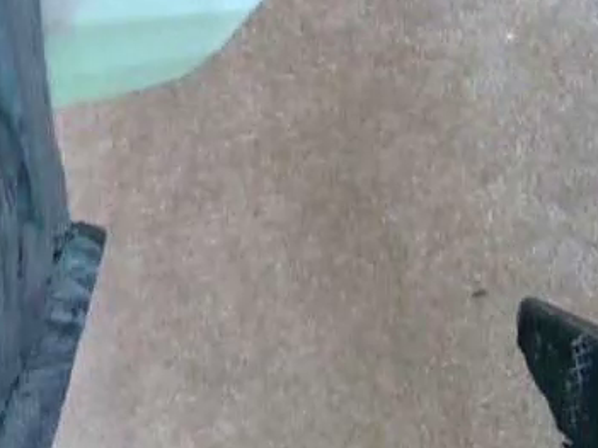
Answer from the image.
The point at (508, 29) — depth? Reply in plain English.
I'd estimate 42.2 centimeters.
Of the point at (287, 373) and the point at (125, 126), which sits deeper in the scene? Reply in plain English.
The farther one is the point at (125, 126).
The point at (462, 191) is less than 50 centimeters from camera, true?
yes
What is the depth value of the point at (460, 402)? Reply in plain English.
The point at (460, 402) sits about 37.5 centimeters away.
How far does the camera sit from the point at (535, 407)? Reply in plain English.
Approximately 36.2 centimeters.
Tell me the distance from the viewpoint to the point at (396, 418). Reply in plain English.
It's 38.3 centimeters away.
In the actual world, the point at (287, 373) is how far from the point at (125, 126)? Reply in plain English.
They're about 23.8 centimeters apart.
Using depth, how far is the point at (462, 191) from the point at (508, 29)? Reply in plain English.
Roughly 9.2 centimeters in a straight line.
